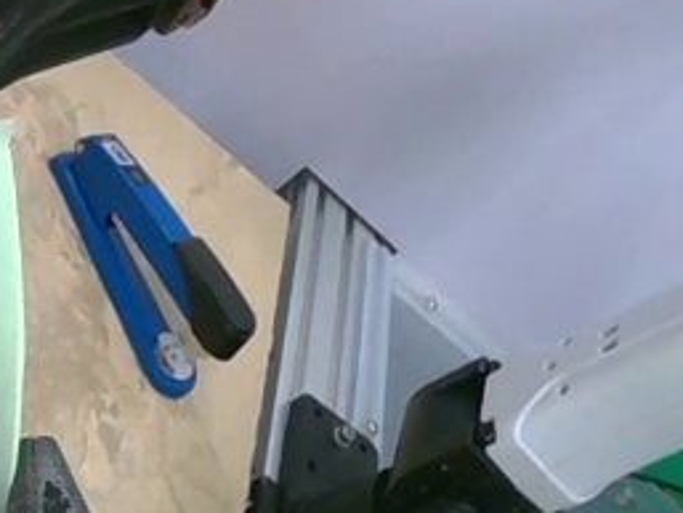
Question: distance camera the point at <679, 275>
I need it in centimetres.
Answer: 89.5 cm

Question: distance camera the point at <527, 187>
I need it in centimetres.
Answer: 84.9 cm

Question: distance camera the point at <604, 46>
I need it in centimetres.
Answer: 77.3 cm

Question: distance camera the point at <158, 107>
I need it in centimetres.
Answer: 75.5 cm

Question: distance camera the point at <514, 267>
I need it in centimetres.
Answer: 89.9 cm

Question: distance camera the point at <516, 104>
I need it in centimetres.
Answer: 80.6 cm

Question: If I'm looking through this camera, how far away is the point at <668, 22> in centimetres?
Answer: 76.0 cm

